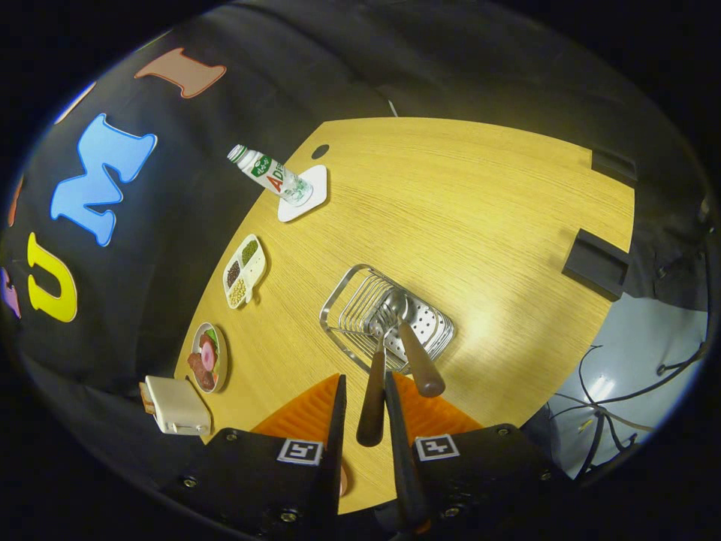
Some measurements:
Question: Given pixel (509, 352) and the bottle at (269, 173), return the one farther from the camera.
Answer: bottle at (269, 173)

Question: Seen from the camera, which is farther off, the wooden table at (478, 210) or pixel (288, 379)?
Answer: pixel (288, 379)

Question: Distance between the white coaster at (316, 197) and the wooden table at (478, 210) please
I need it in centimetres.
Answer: 30.5

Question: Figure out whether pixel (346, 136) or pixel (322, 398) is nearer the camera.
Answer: pixel (322, 398)

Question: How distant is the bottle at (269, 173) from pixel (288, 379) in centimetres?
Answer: 40.5

